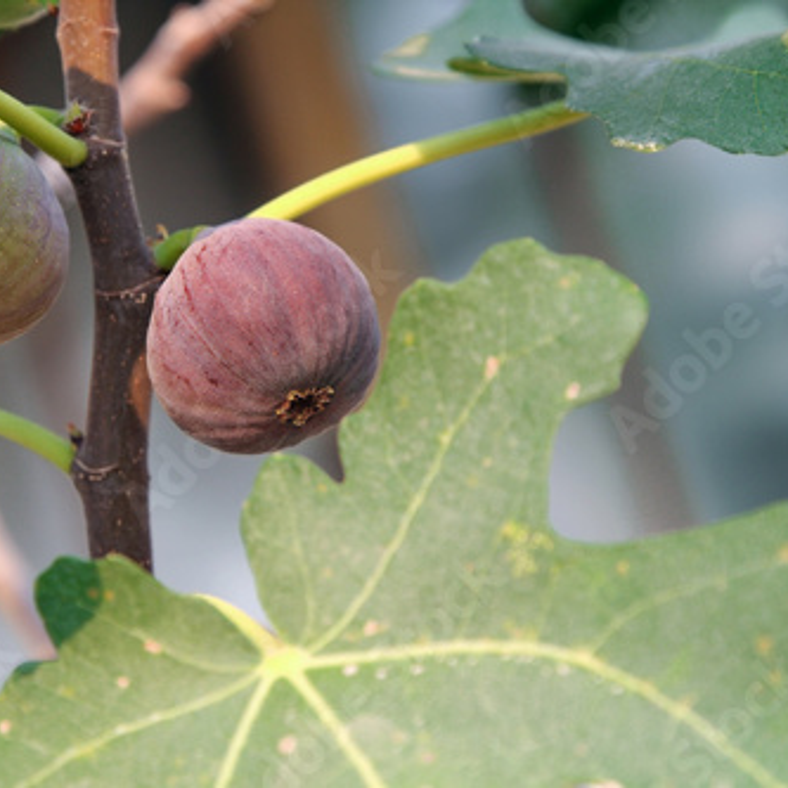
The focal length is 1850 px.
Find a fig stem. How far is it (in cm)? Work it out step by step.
Pixel: (417, 157)
Opposite edges: (249, 214), (588, 114)
Size in pixels = sqrt((588 - 249)^2 + (214 - 114)^2) = 353 px
True size: about 7.2 cm
Distance from the camera = focal length * true size / size in pixels = 1850 * 7.2 / 353 = 37.7 cm
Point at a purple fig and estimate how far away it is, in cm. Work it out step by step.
Pixel: (261, 337)
Opposite edges: (181, 427), (341, 249)
Size in pixels = sqrt((341 - 181)^2 + (427 - 249)^2) = 239 px
True size: about 4.3 cm
Distance from the camera = focal length * true size / size in pixels = 1850 * 4.3 / 239 = 33.3 cm
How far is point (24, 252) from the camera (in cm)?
34.8
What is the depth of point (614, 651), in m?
0.286
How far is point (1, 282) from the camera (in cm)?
34.8
